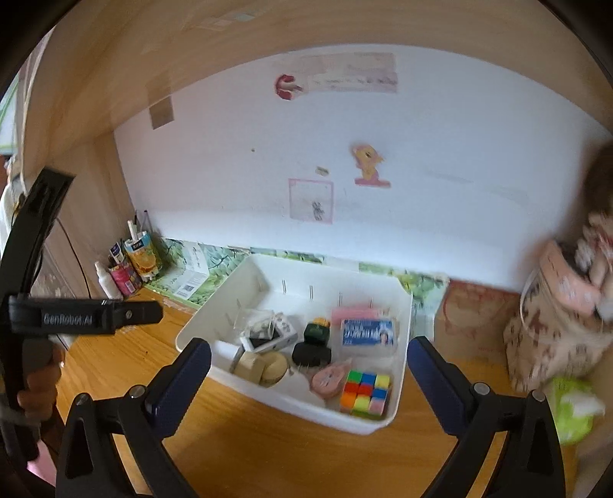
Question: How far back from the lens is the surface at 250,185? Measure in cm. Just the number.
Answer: 36.3

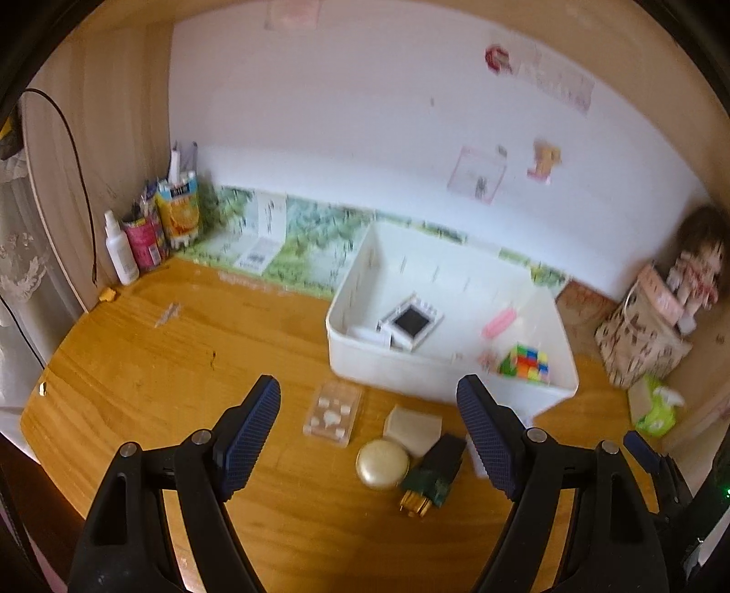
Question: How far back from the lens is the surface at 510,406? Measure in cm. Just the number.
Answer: 29.1

